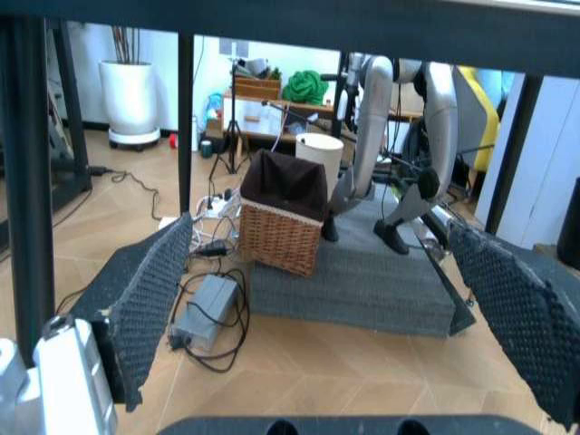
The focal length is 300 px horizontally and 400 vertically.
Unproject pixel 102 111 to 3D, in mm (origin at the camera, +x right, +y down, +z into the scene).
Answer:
(-1678, -720, 2628)

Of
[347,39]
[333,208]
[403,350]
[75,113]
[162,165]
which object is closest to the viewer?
[347,39]

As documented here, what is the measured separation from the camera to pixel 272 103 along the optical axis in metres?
2.245

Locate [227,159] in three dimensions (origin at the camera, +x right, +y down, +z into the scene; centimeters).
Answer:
(-49.6, -36.5, 241.0)

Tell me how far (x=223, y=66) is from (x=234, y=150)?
576 mm

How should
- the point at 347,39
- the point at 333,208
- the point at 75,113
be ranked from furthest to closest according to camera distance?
the point at 75,113 > the point at 333,208 > the point at 347,39

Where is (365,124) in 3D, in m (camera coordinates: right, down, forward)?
(0.282, -0.255, 1.065)

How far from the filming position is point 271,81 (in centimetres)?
226.7

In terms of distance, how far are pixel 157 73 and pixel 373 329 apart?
2.402m

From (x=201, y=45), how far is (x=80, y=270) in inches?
70.57

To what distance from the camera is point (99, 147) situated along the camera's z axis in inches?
92.02

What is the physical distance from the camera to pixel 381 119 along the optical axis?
3.444 ft

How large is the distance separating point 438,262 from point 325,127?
104.5cm

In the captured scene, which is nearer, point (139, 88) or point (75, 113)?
point (75, 113)

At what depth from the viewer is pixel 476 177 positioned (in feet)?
6.824

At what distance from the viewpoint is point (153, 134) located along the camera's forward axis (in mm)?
2395

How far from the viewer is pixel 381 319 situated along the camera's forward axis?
1.101 metres

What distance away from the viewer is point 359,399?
0.894 meters

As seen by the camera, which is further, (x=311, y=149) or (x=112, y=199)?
(x=112, y=199)

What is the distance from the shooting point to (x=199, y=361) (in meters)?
0.911

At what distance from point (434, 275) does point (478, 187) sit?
4.176ft

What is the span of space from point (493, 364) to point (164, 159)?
2.236m

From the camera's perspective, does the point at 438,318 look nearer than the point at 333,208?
Yes
